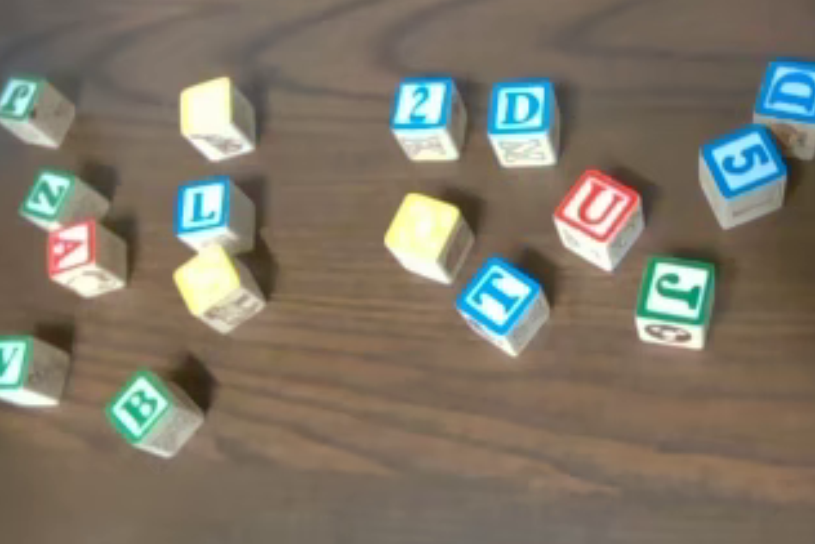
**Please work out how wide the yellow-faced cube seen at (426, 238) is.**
About 3.9 cm

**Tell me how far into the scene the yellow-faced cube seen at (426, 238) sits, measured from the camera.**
About 40.4 cm

